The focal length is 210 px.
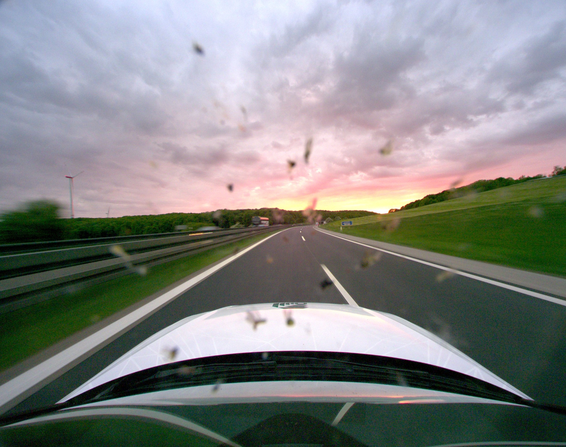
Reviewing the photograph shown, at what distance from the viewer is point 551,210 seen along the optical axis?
1120 inches

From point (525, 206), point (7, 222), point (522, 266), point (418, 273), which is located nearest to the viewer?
point (418, 273)

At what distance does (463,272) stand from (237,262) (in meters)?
7.55

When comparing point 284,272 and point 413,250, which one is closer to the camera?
point 284,272

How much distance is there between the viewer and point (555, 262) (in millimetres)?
7022

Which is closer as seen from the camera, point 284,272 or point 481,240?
point 284,272

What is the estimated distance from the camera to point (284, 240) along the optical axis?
18.9 metres

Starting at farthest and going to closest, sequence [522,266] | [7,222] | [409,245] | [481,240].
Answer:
[7,222] > [481,240] > [409,245] > [522,266]

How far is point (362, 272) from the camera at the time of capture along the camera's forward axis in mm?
6437

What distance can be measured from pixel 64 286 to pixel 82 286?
0.87ft

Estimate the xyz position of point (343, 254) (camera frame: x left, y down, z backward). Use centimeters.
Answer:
(-269, 151, -1016)

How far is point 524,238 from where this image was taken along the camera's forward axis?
14343 millimetres

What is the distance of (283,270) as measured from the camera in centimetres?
685

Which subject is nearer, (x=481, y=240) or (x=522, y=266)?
(x=522, y=266)

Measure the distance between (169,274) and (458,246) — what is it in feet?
45.2

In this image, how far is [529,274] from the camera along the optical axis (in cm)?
590

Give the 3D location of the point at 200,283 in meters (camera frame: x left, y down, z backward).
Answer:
(2.26, 1.57, -5.54)

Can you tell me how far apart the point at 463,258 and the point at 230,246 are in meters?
11.7

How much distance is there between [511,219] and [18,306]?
38850 mm

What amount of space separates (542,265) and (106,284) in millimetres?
12016

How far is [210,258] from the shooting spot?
8872 millimetres

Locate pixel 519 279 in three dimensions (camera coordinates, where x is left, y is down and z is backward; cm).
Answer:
(-593, 144, -540)

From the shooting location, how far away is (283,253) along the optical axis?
10.6 meters
